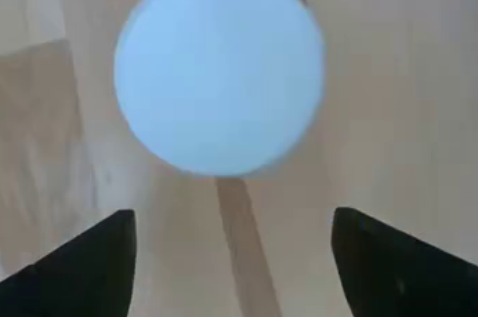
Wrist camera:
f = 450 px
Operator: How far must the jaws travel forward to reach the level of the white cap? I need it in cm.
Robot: 0.9 centimeters.
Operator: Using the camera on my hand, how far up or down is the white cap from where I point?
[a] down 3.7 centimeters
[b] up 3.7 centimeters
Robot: [b] up 3.7 centimeters
